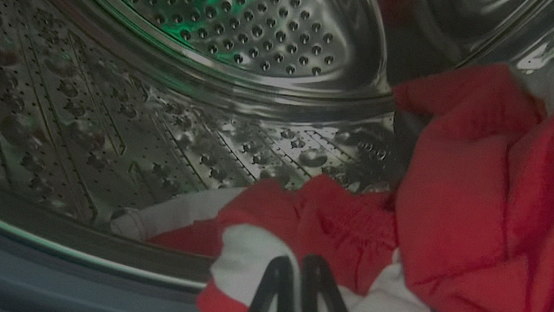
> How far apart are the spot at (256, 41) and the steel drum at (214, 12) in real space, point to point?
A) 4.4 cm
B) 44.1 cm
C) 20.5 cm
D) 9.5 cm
A
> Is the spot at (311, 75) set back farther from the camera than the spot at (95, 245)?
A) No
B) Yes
B
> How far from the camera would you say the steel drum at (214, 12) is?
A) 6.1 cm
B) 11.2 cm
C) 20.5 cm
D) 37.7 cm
D
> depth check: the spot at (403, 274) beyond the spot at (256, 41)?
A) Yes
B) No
B
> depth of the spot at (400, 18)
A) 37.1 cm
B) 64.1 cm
A
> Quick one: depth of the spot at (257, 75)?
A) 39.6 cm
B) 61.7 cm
A
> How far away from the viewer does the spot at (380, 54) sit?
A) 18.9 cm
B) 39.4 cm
B
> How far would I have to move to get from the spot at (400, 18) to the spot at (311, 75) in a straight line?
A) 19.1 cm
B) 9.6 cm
B
